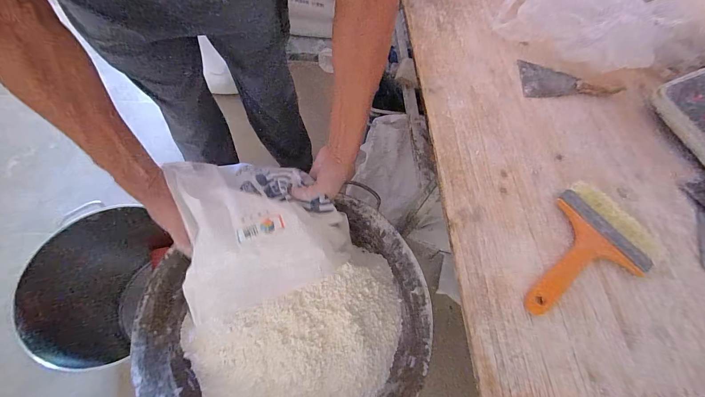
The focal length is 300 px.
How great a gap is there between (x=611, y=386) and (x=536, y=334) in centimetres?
8.5

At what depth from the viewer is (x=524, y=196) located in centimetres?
42.6

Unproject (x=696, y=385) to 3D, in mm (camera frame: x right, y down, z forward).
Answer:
(374, 203, 326)

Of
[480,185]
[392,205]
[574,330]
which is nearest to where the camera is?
[574,330]

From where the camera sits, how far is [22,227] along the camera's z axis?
1.041 metres

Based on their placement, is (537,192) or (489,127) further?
(489,127)

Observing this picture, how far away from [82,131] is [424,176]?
1.960 ft

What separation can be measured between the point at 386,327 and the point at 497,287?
0.301m

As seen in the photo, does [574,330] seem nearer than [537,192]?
Yes

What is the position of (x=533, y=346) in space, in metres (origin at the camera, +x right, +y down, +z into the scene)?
(0.201, 0.165, 0.333)

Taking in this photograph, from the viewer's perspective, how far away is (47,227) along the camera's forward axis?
3.498 feet

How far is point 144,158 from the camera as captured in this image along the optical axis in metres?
0.446

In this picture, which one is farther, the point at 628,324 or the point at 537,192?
the point at 537,192

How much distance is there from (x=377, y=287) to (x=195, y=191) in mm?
380

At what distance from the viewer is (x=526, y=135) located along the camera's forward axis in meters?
0.489

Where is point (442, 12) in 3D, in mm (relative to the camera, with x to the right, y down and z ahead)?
(181, -377, 605)

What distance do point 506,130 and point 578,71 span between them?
0.223 metres

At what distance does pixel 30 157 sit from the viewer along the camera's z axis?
1.133 m

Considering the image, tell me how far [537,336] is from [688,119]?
18.04 inches

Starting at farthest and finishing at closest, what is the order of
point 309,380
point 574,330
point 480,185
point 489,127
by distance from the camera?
point 309,380, point 489,127, point 480,185, point 574,330

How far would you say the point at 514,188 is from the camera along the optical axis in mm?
431

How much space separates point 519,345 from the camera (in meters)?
0.334

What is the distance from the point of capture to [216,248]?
435 millimetres
